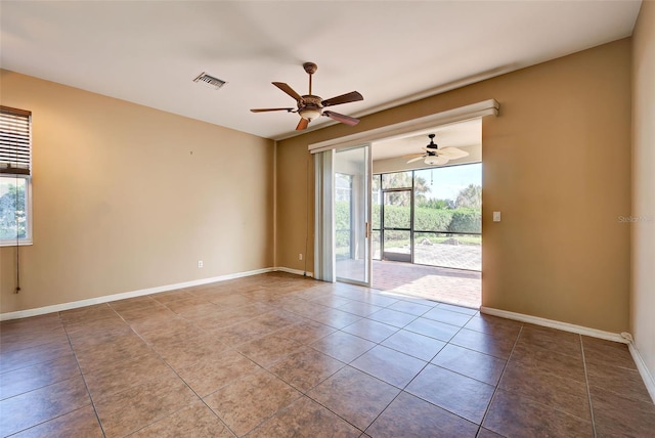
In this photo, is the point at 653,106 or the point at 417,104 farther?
the point at 417,104

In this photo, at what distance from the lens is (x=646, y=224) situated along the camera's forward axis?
217 centimetres

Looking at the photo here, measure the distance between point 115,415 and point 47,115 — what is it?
3866 mm

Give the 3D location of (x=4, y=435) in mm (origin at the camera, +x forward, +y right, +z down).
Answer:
(1573, -1846, 1237)

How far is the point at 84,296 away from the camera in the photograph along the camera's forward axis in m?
3.83

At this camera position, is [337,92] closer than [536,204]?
No

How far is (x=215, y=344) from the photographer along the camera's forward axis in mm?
2707

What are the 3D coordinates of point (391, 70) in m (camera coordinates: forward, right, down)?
(3.29, 0.77, -1.78)

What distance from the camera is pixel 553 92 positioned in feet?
9.96

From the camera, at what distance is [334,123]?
5.11 metres

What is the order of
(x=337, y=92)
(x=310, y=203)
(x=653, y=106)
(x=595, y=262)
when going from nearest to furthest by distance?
(x=653, y=106) → (x=595, y=262) → (x=337, y=92) → (x=310, y=203)

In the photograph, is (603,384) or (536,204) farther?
(536,204)

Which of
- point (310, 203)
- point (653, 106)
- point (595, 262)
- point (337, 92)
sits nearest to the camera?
point (653, 106)

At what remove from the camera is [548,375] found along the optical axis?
2139 millimetres

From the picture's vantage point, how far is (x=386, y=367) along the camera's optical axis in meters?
2.27

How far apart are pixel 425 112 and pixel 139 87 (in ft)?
13.0

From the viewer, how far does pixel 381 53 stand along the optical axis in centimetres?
296

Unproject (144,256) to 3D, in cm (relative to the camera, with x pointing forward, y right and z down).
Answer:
(439, -291, 60)

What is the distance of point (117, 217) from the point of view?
4109 millimetres

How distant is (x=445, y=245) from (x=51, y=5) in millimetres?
7448

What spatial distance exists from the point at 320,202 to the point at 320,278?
1.50 metres

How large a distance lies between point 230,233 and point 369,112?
11.4 ft

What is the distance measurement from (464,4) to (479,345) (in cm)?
303
